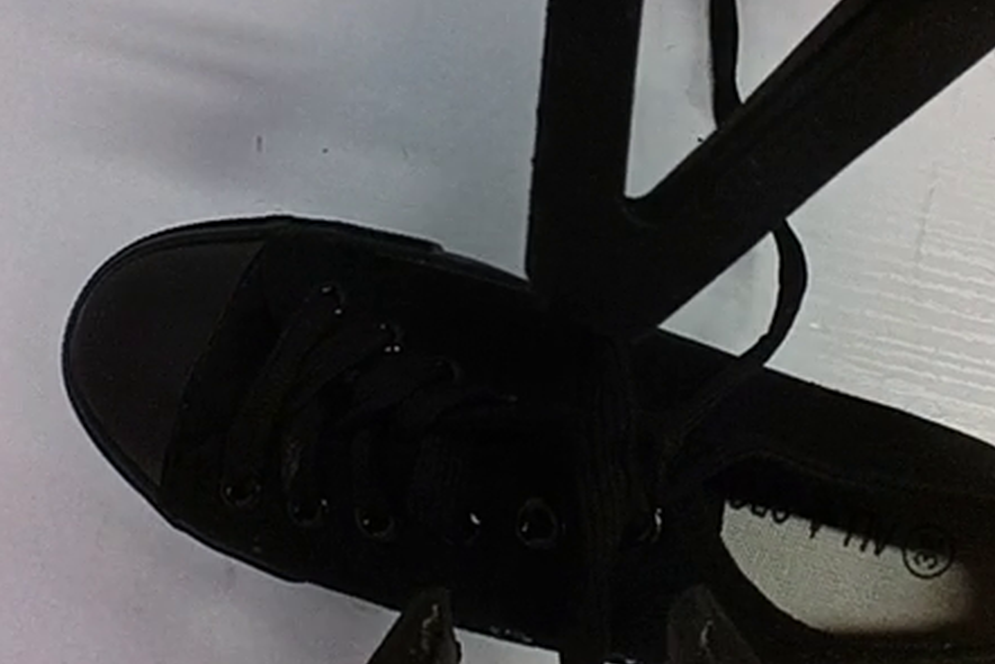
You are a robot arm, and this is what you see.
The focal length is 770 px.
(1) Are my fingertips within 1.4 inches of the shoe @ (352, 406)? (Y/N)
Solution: N
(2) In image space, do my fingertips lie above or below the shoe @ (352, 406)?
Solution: below
